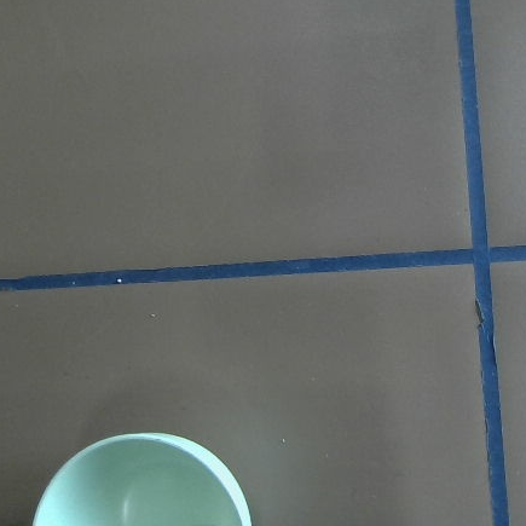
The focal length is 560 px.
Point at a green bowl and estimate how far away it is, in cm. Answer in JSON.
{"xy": [137, 478], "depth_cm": 37.1}
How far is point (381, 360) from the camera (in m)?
0.371
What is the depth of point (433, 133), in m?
0.378
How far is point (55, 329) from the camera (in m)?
0.400
